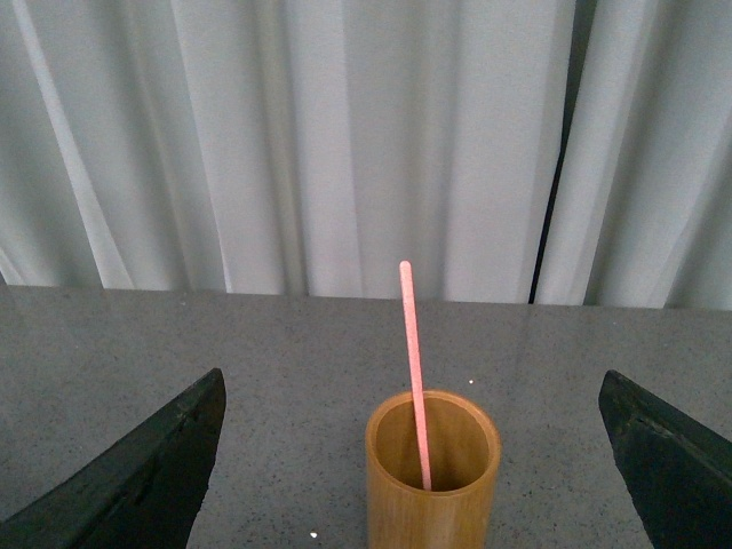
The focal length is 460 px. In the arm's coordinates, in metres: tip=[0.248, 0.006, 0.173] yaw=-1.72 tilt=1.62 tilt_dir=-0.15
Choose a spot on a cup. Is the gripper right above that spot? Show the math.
Cup: at (446, 517)
Where the gripper would land: below the picture
Gap right in the picture ≈ 0.033 m
Gap up in the picture ≈ 0.085 m
Picture right, in the arm's axes = (cos(yaw), sin(yaw)) = (cos(-1.72), sin(-1.72)) = (-0.149, -0.989)
Picture up, in the arm's axes = (-sin(yaw), cos(yaw)) = (0.989, -0.149)
Move = gap right × picture right + gap up × picture up = 0.033 × (-0.149, -0.989) + 0.085 × (0.989, -0.149) = (0.079, -0.045) m
Target = tip + move = (0.248, 0.006) + (0.079, -0.045) = (0.327, -0.039) m
Distance to move = √(0.079² + (-0.045)²) = 0.091 m
Lined up (within 0.02 m)? 0.091 ≥ 0.02, so no
